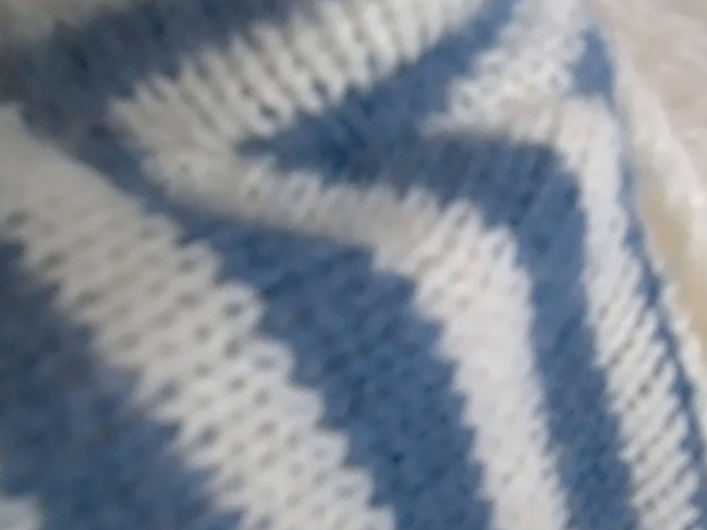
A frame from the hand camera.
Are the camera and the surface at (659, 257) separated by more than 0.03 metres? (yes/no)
Yes.
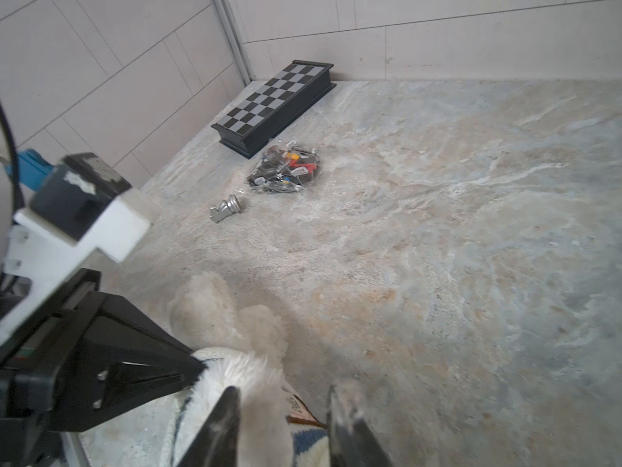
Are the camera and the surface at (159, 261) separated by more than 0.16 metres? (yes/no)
Yes.
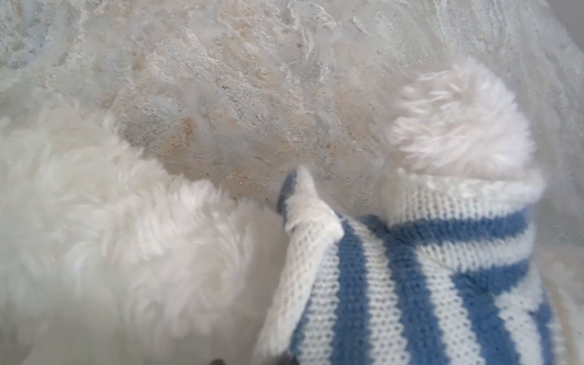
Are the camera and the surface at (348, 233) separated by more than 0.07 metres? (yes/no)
Yes.
